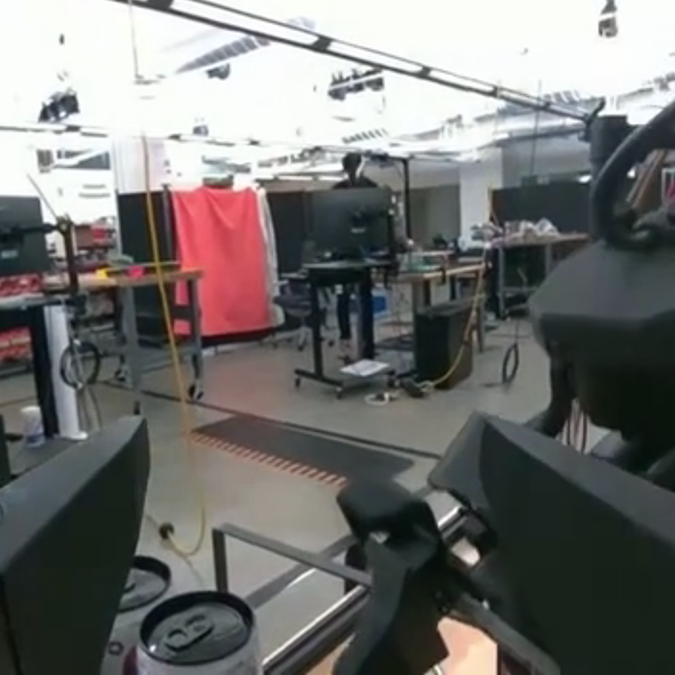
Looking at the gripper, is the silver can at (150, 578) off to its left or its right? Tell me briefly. Going by the photo, left.
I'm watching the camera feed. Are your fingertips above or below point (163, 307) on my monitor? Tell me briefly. In the 2D image, the fingertips are below point (163, 307).
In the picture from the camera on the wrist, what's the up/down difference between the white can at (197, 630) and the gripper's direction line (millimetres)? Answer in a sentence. Go 168 millimetres down.
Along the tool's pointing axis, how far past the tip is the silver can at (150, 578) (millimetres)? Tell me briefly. About 171 millimetres, forward only.
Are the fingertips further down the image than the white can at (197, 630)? No.
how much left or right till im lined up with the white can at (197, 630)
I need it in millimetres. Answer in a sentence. That's 39 millimetres left.
